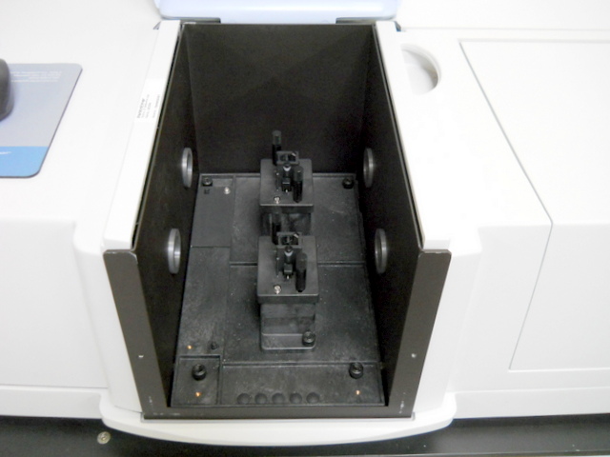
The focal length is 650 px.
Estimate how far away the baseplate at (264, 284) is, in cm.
65.1
